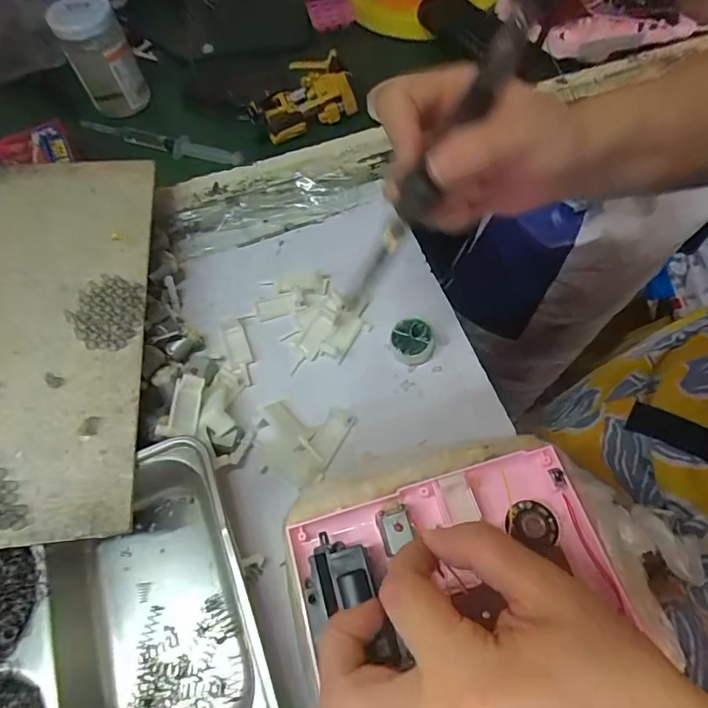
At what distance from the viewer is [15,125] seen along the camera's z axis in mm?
549

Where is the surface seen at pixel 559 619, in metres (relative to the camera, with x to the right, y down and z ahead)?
(0.074, 0.096, 0.171)

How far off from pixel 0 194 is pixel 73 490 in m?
0.248

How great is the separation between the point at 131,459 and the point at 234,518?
80 mm

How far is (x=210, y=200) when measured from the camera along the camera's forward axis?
43.5 centimetres

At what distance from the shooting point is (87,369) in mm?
315

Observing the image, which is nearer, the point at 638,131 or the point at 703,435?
the point at 638,131

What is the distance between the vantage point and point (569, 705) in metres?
0.155

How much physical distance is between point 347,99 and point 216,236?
0.650ft

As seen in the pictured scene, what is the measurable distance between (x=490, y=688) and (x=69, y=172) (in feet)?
1.467

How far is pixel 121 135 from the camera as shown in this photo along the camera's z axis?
0.502m

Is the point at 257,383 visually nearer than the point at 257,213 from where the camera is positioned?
Yes

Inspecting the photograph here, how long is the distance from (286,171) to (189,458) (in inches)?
11.10

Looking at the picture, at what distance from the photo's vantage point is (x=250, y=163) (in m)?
0.458

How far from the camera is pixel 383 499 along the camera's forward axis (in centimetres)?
27.4

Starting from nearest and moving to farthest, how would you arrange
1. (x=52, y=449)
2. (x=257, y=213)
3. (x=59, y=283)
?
(x=52, y=449) < (x=59, y=283) < (x=257, y=213)

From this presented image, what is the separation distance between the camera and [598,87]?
0.482m

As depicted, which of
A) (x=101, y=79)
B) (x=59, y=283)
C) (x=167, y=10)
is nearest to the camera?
(x=59, y=283)

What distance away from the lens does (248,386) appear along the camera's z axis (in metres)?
0.360

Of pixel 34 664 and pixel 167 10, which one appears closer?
pixel 34 664

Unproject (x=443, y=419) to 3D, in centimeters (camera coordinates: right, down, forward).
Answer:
(6.4, 4.7, 33.7)

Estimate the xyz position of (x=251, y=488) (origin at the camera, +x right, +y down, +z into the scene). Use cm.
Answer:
(-7.2, 9.4, 33.3)

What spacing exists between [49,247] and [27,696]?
28.6 centimetres
